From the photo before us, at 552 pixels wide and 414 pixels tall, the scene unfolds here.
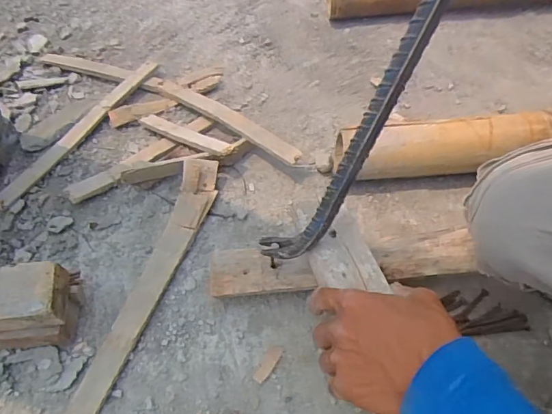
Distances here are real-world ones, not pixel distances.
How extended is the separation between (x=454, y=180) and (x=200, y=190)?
318 millimetres

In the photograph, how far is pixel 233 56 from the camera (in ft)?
2.492

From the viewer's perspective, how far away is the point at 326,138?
64.5cm

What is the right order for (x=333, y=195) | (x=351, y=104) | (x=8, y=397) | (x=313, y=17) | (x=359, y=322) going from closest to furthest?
(x=359, y=322)
(x=333, y=195)
(x=8, y=397)
(x=351, y=104)
(x=313, y=17)

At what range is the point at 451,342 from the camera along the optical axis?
313mm

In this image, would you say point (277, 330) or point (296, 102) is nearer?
point (277, 330)

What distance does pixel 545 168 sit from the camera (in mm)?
353

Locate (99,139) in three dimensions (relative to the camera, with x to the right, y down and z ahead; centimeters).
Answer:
(-25.3, -9.6, 66.7)

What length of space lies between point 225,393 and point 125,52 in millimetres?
585

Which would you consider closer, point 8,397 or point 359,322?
point 359,322

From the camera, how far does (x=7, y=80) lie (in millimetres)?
742

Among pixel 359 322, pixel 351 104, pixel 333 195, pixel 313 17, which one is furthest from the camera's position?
pixel 313 17

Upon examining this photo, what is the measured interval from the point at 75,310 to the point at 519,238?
442 millimetres

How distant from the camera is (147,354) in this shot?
49.3cm

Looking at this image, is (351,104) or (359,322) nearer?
(359,322)

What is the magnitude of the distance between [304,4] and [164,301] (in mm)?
577

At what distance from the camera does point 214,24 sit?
0.806 m

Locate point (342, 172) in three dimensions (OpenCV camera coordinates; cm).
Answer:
(5.8, -3.0, 40.9)

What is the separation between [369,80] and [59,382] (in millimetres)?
561

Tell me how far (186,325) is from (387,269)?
8.76 inches

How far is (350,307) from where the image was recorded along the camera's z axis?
1.183ft

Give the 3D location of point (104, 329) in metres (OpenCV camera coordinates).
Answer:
(-0.188, 0.134, 0.511)

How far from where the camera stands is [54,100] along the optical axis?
2.332 feet
